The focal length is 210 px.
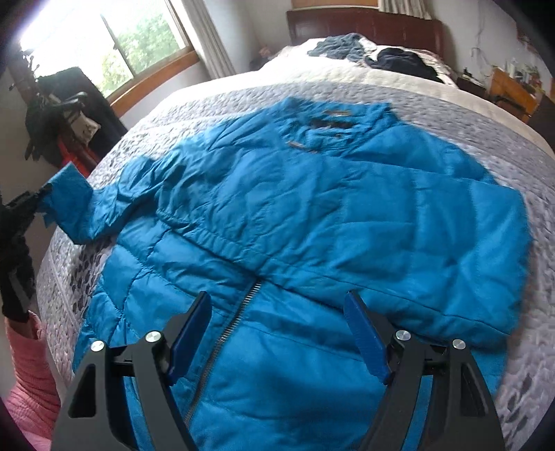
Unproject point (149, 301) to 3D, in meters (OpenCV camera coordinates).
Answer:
(-0.125, 0.064, 0.176)

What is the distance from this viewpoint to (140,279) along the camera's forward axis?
19.5 cm

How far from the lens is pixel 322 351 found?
127 millimetres

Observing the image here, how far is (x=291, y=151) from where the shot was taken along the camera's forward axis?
0.24 meters

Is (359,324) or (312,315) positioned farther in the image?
(312,315)

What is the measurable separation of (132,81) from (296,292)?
6.564 ft

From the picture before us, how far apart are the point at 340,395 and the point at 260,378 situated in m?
0.06

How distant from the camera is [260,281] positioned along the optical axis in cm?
17.7

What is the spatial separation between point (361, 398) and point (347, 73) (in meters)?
0.60

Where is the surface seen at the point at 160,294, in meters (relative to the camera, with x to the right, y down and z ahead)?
(-0.112, 0.056, 0.178)

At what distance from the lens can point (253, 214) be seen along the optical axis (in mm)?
198

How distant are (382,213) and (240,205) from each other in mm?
134

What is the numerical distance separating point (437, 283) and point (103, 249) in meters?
0.44

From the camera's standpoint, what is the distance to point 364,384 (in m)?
0.11

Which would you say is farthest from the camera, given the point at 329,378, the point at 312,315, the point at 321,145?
the point at 321,145

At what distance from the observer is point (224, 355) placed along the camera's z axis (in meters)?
0.14

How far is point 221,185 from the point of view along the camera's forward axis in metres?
0.23

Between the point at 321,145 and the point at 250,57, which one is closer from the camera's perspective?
the point at 321,145

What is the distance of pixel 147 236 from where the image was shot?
23.1 centimetres

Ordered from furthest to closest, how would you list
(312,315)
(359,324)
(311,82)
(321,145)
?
(311,82)
(321,145)
(312,315)
(359,324)

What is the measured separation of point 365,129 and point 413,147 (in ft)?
0.22

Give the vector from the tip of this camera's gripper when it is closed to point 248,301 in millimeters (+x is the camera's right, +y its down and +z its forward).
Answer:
(-24, 17, 40)

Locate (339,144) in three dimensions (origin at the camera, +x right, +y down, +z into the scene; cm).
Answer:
(7.6, -11.2, 23.6)

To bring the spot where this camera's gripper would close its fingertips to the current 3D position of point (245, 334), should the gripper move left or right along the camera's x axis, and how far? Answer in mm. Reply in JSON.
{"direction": "left", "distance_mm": 25}

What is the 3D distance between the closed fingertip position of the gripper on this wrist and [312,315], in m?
0.03

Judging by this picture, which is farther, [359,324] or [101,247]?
[101,247]

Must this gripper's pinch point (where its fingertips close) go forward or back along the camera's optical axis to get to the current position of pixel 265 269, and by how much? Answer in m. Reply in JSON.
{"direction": "forward", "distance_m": 0.043}
